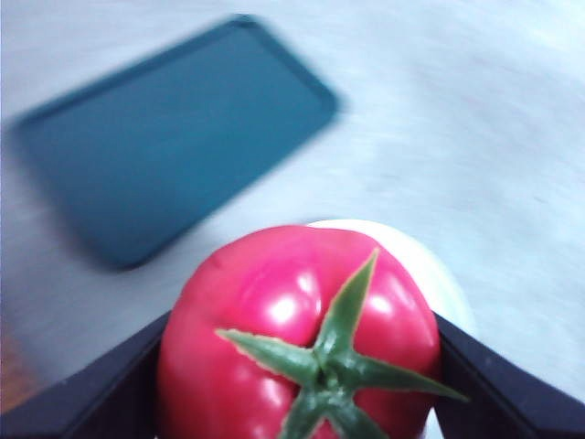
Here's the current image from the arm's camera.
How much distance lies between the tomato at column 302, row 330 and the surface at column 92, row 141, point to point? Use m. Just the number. 0.315
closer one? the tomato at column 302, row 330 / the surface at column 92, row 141 tomato at column 302, row 330
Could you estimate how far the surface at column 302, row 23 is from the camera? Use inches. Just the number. 18.6
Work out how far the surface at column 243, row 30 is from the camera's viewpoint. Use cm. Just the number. 44.3
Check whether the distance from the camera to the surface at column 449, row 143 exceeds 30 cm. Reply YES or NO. YES
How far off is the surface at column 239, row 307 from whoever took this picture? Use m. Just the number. 0.098
